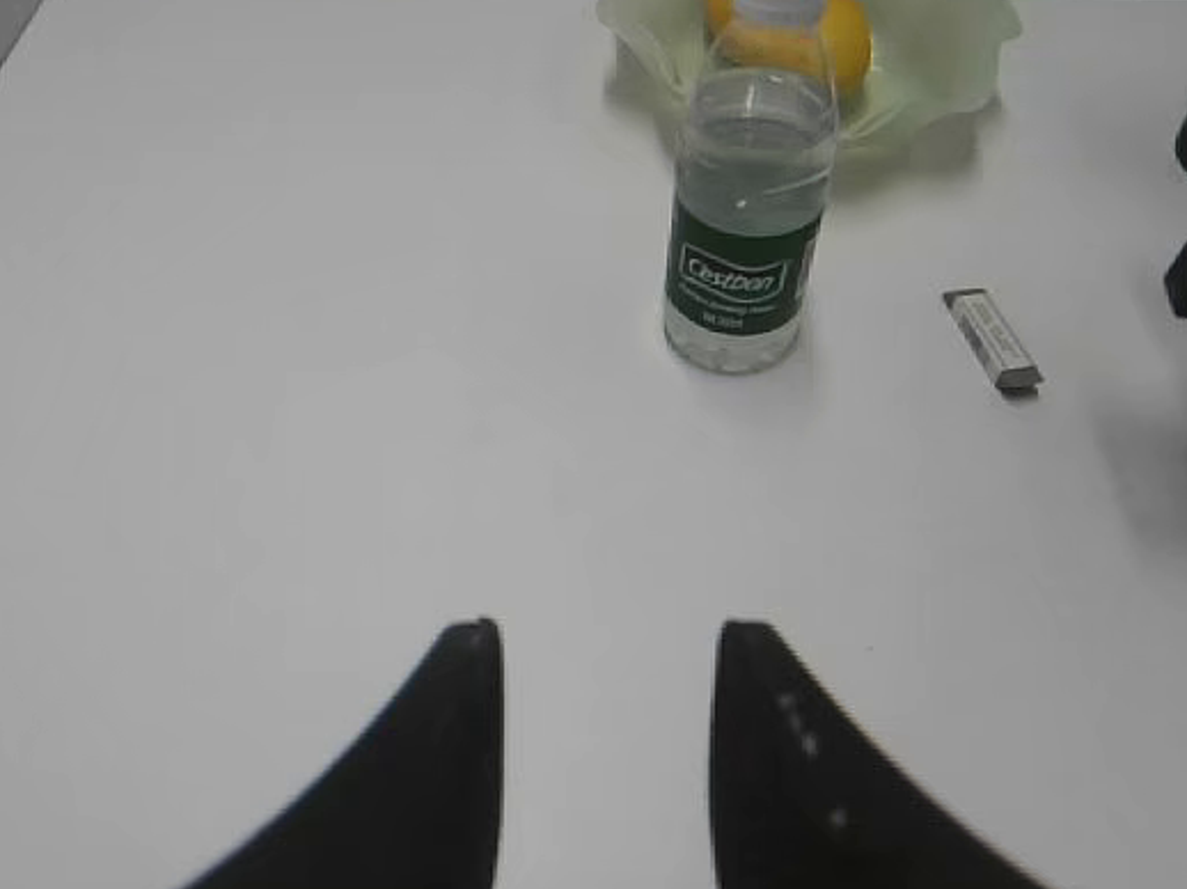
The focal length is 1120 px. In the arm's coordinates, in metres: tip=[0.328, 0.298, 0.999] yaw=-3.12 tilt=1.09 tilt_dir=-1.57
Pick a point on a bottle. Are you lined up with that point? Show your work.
Bottle: pixel (759, 131)
Going straight down, the gripper lands: below the picture
Offset right in the picture ≈ 0.063 m
Offset up in the picture ≈ 0.279 m
Picture right, in the arm's axes = (cos(yaw), sin(yaw)) = (cos(-3.12), sin(-3.12)) = (-1.000, -0.022)
Picture up, in the arm's axes = (-sin(yaw), cos(yaw)) = (0.022, -1.000)
Move = offset right * picture right + offset up * picture up = 0.063 * (-1.000, -0.022) + 0.279 * (0.022, -1.000) = (-0.057, -0.280) m
Target = tip + move = (0.328, 0.298) + (-0.057, -0.280) = (0.271, 0.018) m
Distance to move = sqrt((-0.057)^2 + (-0.280)^2) = 0.286 m
Lined up (within 0.02 m)? 0.286 >= 0.02, so no
